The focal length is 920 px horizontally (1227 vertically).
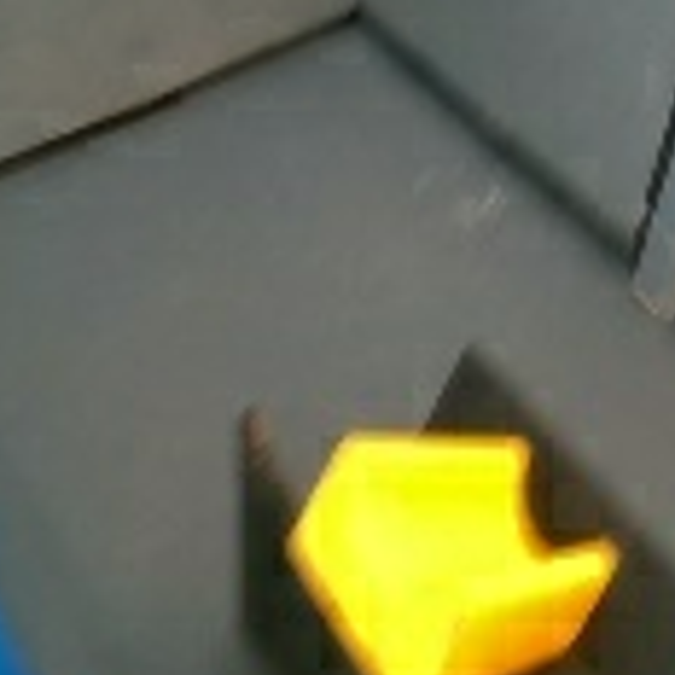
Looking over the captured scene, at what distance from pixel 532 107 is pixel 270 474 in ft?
0.834

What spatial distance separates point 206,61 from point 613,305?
22.4cm

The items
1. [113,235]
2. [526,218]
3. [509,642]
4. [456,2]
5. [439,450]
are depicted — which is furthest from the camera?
[456,2]

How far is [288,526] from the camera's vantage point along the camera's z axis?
0.838 ft

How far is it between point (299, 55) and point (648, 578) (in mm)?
300

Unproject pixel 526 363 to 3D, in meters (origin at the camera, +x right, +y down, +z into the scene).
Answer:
(0.080, 0.008, 0.385)

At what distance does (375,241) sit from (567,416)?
10.8 cm

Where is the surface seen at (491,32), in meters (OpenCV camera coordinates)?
(0.082, -0.122, 0.470)

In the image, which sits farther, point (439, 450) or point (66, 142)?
point (66, 142)

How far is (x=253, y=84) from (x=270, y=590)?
0.853 feet

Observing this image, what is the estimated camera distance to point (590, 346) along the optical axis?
0.393m

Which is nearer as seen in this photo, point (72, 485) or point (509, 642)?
point (509, 642)

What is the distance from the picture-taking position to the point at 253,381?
0.368 meters

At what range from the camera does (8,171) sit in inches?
16.75

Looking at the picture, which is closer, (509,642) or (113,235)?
(509,642)

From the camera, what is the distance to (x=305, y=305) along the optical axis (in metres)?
0.393

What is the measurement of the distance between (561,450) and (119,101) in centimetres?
25.5

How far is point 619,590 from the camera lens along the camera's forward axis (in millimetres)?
295

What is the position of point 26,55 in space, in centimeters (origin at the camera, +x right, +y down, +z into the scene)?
(-14.4, -9.8, 42.3)

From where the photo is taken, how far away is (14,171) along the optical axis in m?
0.426

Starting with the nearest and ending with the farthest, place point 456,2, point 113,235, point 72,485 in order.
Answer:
point 72,485
point 113,235
point 456,2

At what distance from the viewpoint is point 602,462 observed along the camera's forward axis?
357 mm

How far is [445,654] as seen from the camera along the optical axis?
8.61 inches
